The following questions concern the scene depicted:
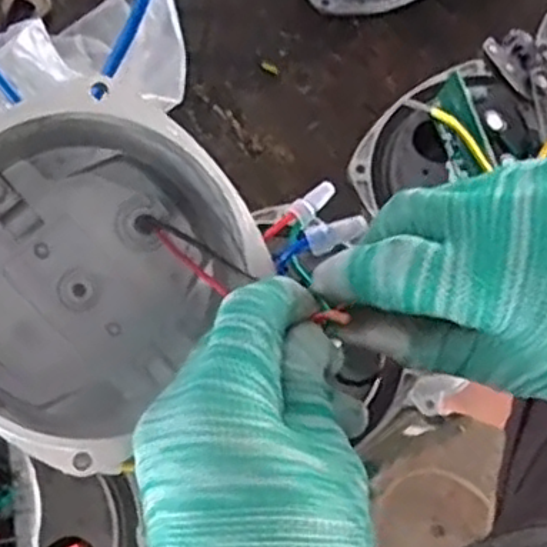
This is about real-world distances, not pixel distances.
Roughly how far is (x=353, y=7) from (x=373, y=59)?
4.8 cm

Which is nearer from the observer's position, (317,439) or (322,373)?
(317,439)

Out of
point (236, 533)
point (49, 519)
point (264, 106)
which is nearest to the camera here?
point (236, 533)

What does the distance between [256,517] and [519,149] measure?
0.265 m

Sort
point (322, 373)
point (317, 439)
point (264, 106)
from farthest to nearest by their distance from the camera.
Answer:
point (264, 106) > point (322, 373) > point (317, 439)

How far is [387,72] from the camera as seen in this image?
754mm

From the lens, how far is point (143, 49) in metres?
0.583

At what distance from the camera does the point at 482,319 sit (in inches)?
10.83

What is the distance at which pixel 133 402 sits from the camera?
1.242 ft

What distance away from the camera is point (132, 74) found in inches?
22.95

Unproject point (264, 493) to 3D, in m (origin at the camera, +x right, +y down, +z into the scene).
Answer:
(-0.003, 0.067, 0.243)

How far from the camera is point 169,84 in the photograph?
0.591 meters

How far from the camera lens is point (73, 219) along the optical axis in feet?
1.236

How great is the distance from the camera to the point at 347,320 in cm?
31.5

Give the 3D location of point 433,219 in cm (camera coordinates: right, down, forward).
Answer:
(5.6, -1.8, 29.0)

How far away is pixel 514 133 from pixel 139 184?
194 millimetres

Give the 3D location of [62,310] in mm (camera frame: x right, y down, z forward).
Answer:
(-97, 17, 373)

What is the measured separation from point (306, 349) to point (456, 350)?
0.056m

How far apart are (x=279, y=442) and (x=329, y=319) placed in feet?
0.245

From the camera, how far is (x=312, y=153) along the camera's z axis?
28.56 inches

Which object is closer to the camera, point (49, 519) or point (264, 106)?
point (49, 519)

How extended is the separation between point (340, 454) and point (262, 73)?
1.755 feet
